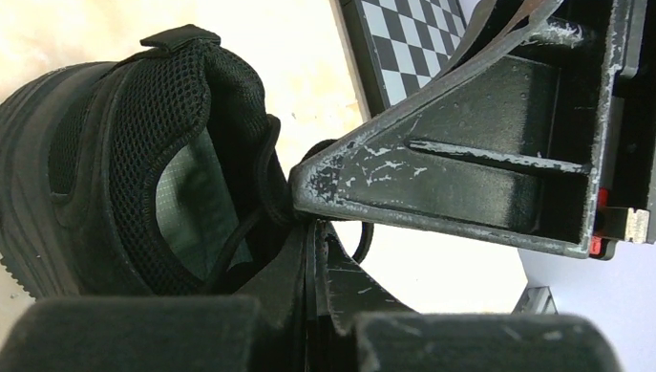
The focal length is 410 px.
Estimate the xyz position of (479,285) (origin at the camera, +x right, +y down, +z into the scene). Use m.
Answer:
(0.178, 0.116, 0.492)

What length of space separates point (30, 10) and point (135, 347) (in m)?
0.225

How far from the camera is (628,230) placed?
116mm

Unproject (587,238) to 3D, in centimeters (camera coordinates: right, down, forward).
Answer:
(6.9, 1.4, 11.2)

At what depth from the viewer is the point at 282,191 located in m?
0.142

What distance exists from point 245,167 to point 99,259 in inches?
2.16

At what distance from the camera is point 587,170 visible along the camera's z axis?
0.376 ft

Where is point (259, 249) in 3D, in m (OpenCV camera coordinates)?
(-0.025, 0.022, 0.148)

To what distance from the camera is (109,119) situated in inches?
4.44

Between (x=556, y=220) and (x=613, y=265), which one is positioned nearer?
(x=556, y=220)

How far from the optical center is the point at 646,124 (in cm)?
11.7

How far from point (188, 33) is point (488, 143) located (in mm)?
93

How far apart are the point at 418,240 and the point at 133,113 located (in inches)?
13.42

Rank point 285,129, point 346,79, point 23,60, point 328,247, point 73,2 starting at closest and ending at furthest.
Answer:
point 328,247 → point 23,60 → point 73,2 → point 285,129 → point 346,79

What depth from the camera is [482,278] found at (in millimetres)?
503

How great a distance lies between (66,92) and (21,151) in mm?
26

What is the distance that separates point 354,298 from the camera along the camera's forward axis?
0.266 ft

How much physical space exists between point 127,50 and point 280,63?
0.401ft

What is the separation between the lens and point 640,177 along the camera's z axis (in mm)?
117

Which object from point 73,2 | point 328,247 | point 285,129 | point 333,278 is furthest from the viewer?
point 285,129

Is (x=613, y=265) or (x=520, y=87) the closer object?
(x=520, y=87)

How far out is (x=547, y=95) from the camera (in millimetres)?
126

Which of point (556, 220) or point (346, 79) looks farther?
point (346, 79)
